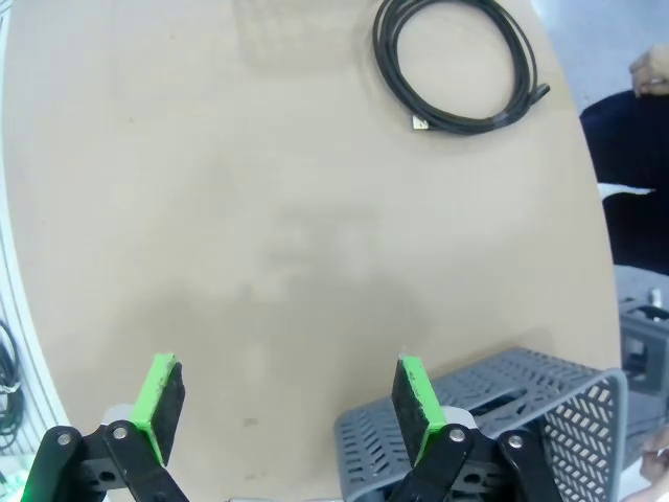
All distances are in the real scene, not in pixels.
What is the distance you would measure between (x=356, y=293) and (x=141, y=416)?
0.233 m

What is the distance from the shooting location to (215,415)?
11.98 inches

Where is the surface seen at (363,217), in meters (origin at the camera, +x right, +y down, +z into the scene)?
(0.023, -0.036, 0.312)

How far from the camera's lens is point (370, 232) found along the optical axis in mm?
313

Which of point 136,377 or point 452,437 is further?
point 136,377

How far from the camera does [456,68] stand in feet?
1.035

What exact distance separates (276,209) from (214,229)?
0.053m

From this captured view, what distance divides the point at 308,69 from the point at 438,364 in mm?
283

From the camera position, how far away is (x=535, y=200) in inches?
12.95

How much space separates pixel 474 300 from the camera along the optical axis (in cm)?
32.6

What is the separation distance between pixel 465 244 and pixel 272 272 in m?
0.168

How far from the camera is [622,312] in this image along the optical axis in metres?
1.172

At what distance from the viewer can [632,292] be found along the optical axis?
4.266 ft

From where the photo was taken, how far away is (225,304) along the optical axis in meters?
0.302

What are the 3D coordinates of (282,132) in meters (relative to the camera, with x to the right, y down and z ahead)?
(-0.043, -0.106, 0.302)

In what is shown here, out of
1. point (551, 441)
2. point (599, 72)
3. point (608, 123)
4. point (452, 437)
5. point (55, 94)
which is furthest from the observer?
point (599, 72)

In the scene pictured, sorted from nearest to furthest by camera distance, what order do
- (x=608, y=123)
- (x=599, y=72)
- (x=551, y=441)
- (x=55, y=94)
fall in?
(x=55, y=94), (x=551, y=441), (x=608, y=123), (x=599, y=72)

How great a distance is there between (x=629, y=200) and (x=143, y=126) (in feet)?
2.616

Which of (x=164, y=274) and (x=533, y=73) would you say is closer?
(x=164, y=274)

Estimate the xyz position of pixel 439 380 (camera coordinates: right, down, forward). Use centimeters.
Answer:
(9.2, 10.5, 31.7)

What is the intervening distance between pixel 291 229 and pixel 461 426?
0.771ft

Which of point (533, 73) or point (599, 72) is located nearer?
point (533, 73)

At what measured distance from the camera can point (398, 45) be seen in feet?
1.013
